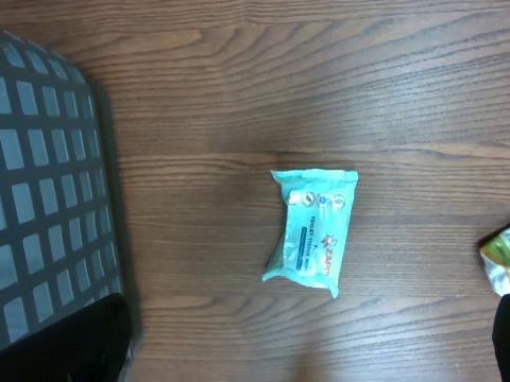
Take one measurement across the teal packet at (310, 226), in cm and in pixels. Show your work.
Real size ≈ 11.8 cm
Endpoints: (305, 285), (315, 169)
Size in pixels = √((315 − 305)² + (285 − 169)²) = 116 px
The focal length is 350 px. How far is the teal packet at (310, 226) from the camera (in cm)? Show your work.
Depth = focal length × real size ÷ size in pixels = 350 × 11.8 ÷ 116 = 35.6 cm
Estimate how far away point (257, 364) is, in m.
0.400
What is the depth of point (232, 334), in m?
0.395
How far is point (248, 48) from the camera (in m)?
0.337
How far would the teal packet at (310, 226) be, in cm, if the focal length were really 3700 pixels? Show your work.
Depth = focal length × real size ÷ size in pixels = 3700 × 11.8 ÷ 116 = 376.4 cm
